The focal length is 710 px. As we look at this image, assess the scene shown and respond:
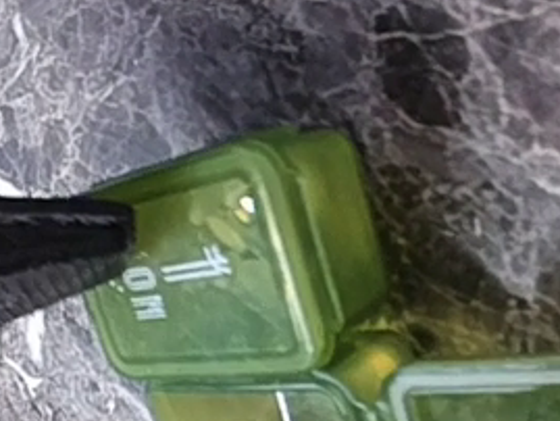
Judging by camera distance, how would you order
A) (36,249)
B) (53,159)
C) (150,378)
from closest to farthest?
(36,249)
(150,378)
(53,159)

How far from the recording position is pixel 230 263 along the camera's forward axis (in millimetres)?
87

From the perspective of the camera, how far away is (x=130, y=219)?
84mm

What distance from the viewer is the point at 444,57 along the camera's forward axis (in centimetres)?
9.7

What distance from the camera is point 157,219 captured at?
0.094m

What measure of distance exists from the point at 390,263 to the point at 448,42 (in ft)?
0.110

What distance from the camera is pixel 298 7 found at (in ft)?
0.367

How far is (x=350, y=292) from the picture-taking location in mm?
87

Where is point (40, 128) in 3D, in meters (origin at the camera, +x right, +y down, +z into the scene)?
(-0.056, -0.019, 0.160)

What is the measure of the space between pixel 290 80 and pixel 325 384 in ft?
0.166

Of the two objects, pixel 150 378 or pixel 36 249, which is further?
pixel 150 378

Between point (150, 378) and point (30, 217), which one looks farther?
point (150, 378)

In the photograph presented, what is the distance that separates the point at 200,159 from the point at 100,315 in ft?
0.109

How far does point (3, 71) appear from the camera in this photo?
0.557 ft

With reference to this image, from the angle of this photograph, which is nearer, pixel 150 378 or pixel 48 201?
pixel 48 201

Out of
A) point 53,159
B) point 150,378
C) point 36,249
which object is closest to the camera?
point 36,249

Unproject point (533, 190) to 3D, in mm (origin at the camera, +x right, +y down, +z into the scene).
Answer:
(34, -3, 91)

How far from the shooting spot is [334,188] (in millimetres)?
90

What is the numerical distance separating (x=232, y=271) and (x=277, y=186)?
0.50 inches

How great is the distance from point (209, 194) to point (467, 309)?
0.040 meters

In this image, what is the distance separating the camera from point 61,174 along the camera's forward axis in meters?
0.156

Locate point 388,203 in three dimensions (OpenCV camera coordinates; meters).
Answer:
(0.016, -0.001, 0.105)

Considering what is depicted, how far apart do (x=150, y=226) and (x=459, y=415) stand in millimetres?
46
